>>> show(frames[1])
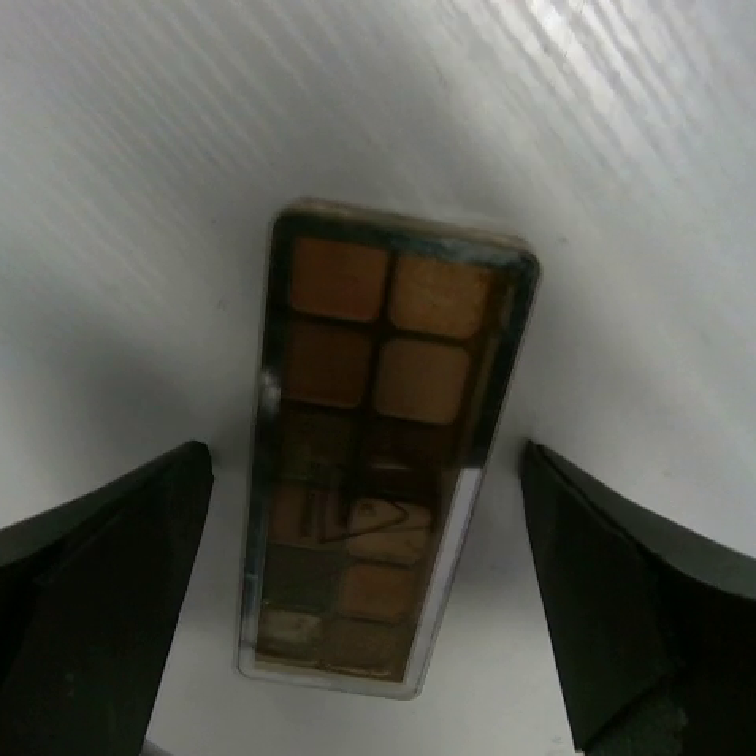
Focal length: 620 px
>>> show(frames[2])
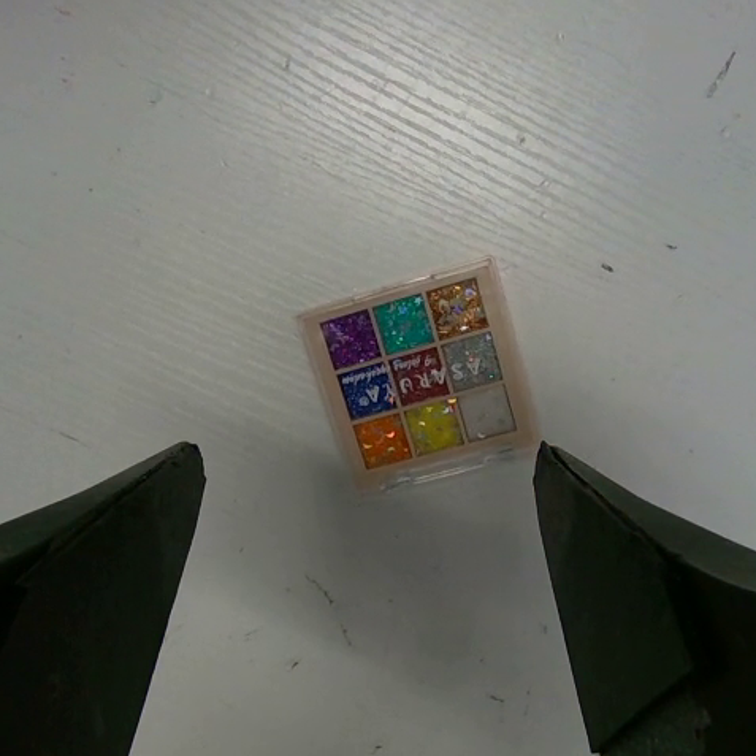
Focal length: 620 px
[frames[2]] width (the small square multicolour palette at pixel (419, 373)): 7.0 cm
